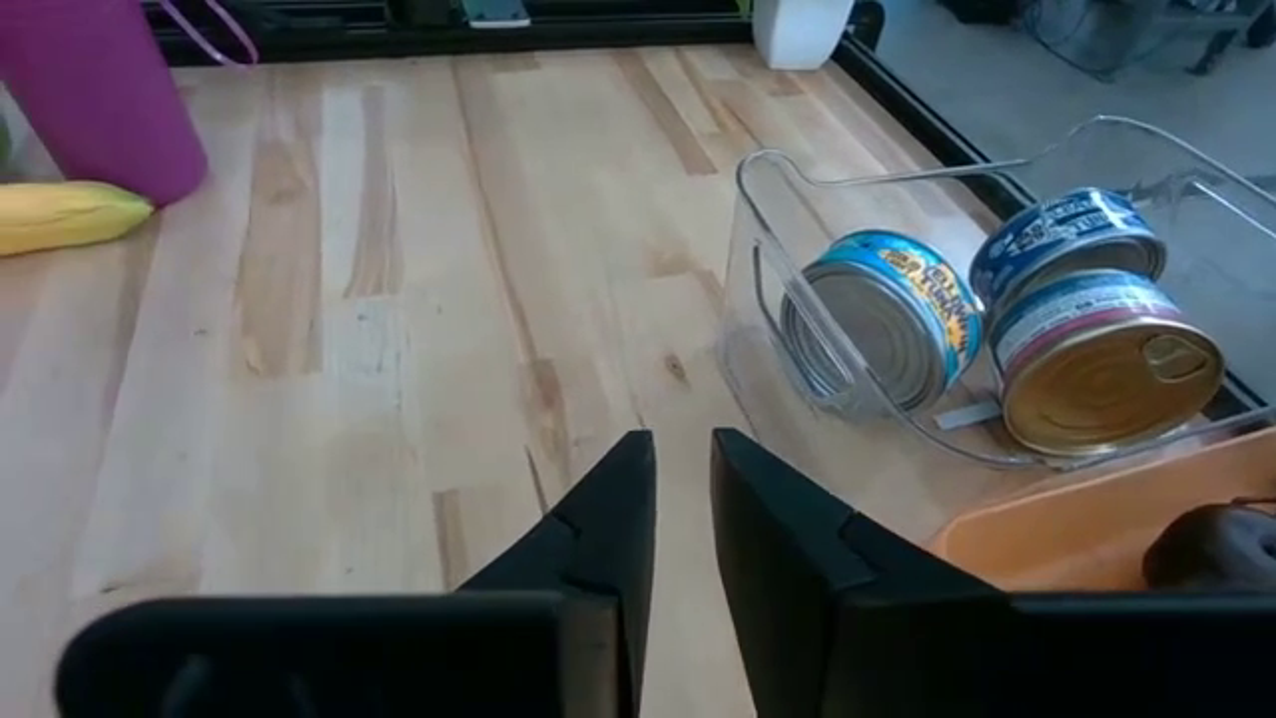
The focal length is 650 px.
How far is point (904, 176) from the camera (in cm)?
47.5
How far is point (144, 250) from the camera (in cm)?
35.7
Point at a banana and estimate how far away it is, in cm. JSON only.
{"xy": [68, 212], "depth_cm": 33.7}
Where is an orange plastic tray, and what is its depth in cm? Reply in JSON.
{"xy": [1061, 539], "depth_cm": 25.7}
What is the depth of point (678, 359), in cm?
34.2
